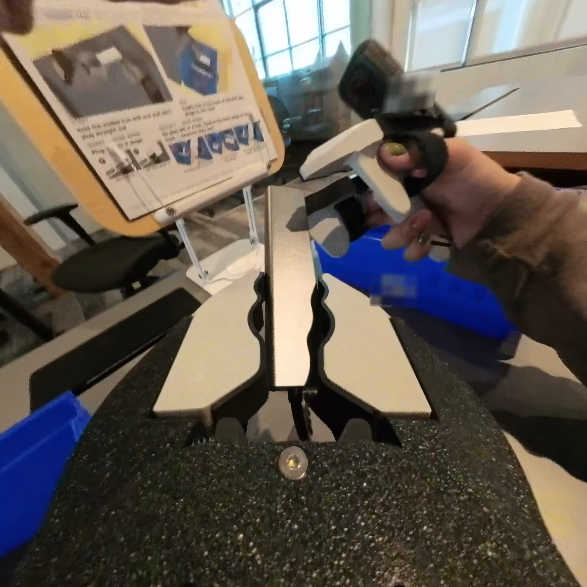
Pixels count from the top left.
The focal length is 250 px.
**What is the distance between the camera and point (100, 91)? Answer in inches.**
Point (100, 91) has a depth from the camera of 11.1in.

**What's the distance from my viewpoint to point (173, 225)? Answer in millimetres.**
In this image, the depth of point (173, 225) is roughly 1322mm.

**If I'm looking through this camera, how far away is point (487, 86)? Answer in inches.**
From the lens, point (487, 86) is about 112.6in away.

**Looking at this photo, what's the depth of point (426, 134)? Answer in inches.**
The z-distance from the camera to point (426, 134) is 6.3in.

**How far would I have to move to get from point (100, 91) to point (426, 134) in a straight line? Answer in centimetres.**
As the crow flies, point (100, 91) to point (426, 134) is 35.5cm.

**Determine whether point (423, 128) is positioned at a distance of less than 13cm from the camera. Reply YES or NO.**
NO

